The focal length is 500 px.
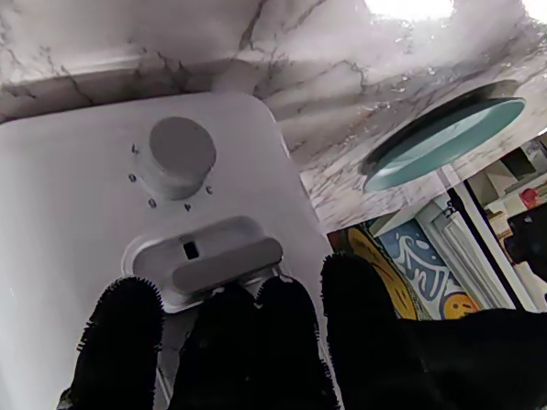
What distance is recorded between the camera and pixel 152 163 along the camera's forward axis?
16.9 cm

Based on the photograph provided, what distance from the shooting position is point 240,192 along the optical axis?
19.8 cm

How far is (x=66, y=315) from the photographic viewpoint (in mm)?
161

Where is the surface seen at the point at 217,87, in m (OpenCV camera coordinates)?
(-0.027, -0.057, 0.240)

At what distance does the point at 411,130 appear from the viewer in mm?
465

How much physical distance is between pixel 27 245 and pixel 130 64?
0.077 meters

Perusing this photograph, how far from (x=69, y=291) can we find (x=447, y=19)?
0.240 m

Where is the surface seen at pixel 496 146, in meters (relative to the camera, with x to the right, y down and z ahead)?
(0.358, -0.094, 0.781)

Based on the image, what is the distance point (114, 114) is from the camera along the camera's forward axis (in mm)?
187

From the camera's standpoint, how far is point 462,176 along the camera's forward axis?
37.50 inches

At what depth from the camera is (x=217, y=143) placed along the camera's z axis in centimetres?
20.0

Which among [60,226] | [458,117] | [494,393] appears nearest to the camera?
[60,226]

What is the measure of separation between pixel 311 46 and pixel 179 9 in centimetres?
8.4

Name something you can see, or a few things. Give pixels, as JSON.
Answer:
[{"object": "lever", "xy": [226, 265]}]

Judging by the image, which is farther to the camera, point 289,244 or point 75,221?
point 289,244

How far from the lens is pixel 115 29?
0.173 meters

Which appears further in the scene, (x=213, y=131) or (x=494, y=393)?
(x=494, y=393)

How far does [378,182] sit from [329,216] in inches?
6.71
